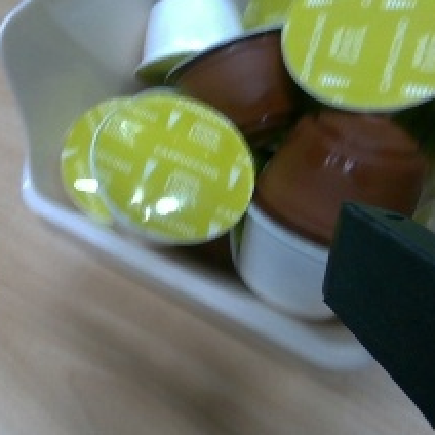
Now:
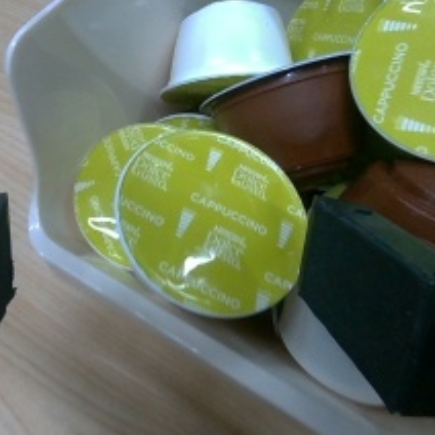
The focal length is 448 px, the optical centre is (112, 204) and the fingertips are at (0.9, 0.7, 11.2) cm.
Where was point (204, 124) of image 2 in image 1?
[169, 93]
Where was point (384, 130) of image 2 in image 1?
[308, 87]
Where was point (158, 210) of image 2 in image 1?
[126, 161]
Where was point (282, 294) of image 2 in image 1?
[231, 223]
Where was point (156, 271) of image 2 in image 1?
[124, 209]
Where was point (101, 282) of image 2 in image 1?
[87, 232]
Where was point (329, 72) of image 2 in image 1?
[267, 43]
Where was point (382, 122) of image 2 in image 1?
[306, 80]
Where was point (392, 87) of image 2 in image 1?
[314, 51]
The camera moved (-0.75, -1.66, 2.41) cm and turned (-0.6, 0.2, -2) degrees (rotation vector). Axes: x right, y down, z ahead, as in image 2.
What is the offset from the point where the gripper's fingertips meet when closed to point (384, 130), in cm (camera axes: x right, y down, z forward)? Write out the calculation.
Match in image 1: (308, 87)
Lens distortion: small
With the camera's turn undone = (308, 87) rotated by (0.6, -0.2, 2) degrees = (311, 89)
Parallax in x = 311 − 384 = -73 px
Pixels from centre = 311 − 112 = 199 px
Depth = (focal length × move right − pixels from centre × move ahead) ÷ parallax = (448 × (-0.75) − 199 × 2.41) ÷ (-73) = (-336 − 479.59) ÷ (-73) = -815.59 ÷ (-73) = 11.2 cm
Right of the camera = (x − centre x) × depth ÷ focal length = (384 − 112) × 11.2 ÷ 448 = 6.8 cm
Down from the camera = (y − centre y) × depth ÷ focal length = (130 − 204) × 11.2 ÷ 448 = -1.8 cm
Offset = (right, down, depth) − fingertips = (6.8, -1.8, 11.2) − (0.9, 0.7, 11.2) = (5.9, -2.5, 0.0) cm
Between the fingers? no
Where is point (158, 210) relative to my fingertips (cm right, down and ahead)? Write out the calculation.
Match in image 1: (126, 161)
Lens distortion: small
With the camera's turn undone = (126, 161) rotated by (0.6, -0.2, 2) degrees = (126, 157)
Parallax in y = 157 − 210 = -53 px
Pixels from centre = 157 − 204 = -47 px
Depth = (focal length × move down − pixels from centre × move ahead) ÷ parallax = (448 × (-1.66) − (-47) × 2.41) ÷ (-53) = (-743.68 − (-113.27)) ÷ (-53) = -630.41 ÷ (-53) = 11.9 cm
Right of the camera = (x − centre x) × depth ÷ focal length = (158 − 112) × 11.9 ÷ 448 = 1.2 cm
Down from the camera = (y − centre y) × depth ÷ focal length = (210 − 204) × 11.9 ÷ 448 = 0.2 cm
Offset = (right, down, depth) − fingertips = (1.2, 0.2, 11.9) − (0.9, 0.7, 11.2) = (0.3, -0.5, 0.7) cm
Between the fingers? maybe
